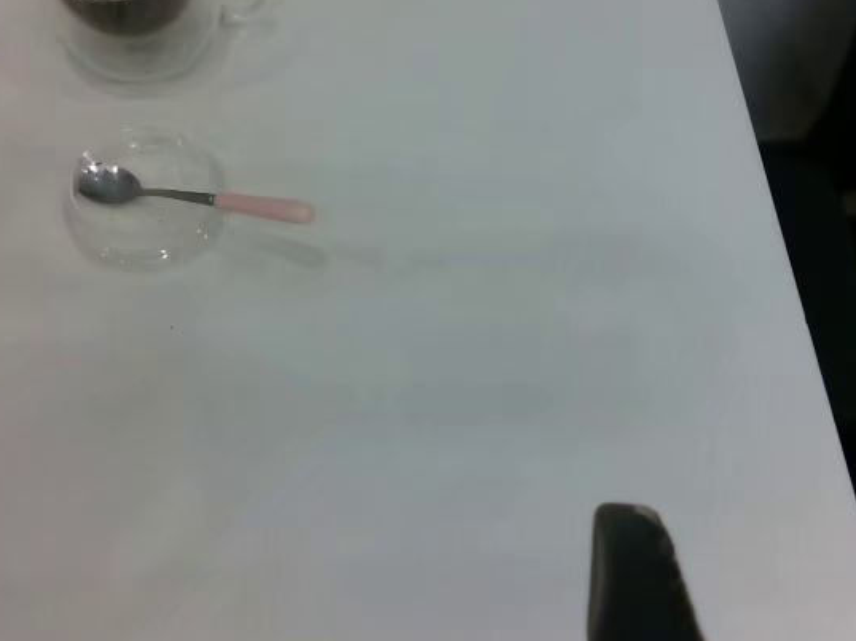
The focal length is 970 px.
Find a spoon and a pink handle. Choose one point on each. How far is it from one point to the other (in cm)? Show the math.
Spoon: pixel (104, 182), depth ≈ 53.6 cm
Pink handle: pixel (290, 211), depth ≈ 52.5 cm
Difference in the image plane ≈ 10.5 cm
Depth difference = 53.6 - 52.5 = 1.1 cm
Total distance = sqrt(difference in the image plane^2 + depth difference^2) = sqrt(10.5^2 + 1.1^2) = 10.6 cm
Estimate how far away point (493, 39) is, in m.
0.601
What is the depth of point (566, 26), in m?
0.608
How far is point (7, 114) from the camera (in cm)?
55.9
